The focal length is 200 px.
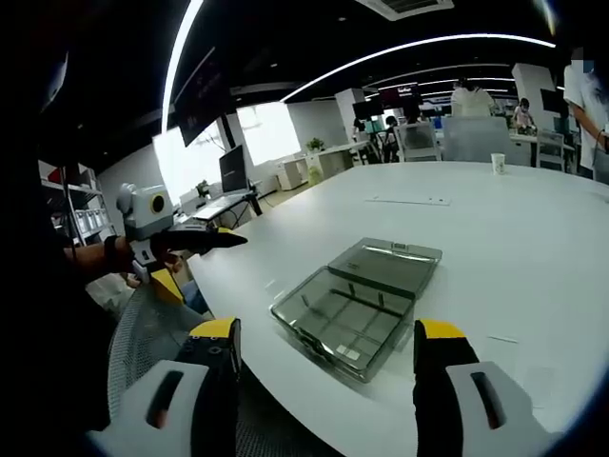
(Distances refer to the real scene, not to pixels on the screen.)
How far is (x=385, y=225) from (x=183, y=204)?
8.497ft

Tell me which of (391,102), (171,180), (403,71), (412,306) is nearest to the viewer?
(412,306)

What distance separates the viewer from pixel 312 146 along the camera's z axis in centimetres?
453.6

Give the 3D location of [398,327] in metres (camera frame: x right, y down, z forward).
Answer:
(0.083, 0.104, 0.186)

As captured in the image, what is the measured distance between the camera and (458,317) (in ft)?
0.657

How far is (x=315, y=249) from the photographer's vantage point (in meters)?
0.478

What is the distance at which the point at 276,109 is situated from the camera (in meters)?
4.912

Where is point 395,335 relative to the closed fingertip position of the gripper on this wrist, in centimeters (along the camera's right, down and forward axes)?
(7.0, 5.8, 5.8)

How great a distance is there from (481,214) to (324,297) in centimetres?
42.5

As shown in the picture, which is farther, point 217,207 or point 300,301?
point 217,207

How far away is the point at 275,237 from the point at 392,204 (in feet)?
1.251

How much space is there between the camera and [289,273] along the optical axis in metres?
0.417

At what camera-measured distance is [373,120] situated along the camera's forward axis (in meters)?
3.802

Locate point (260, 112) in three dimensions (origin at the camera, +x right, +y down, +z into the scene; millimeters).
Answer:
(-1665, -3259, 4653)

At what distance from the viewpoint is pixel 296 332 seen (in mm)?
223

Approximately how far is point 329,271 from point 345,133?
6.897 metres

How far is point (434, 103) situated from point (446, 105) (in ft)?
1.342

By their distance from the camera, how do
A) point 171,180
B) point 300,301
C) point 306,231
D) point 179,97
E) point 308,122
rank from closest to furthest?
point 300,301 < point 306,231 < point 179,97 < point 171,180 < point 308,122

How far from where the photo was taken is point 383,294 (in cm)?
25.6

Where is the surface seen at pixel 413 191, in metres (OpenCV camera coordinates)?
(0.322, -0.136, 0.636)

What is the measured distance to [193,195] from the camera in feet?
7.732

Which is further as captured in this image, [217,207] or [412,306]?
[217,207]

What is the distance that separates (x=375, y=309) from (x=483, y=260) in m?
0.216

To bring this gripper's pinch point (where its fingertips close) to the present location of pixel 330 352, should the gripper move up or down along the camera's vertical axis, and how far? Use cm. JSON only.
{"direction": "down", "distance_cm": 7.1}

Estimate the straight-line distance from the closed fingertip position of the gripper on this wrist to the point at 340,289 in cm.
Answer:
19.8

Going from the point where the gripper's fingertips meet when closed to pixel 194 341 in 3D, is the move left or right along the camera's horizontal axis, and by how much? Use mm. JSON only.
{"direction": "left", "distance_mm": 73}

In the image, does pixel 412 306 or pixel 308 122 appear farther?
pixel 308 122
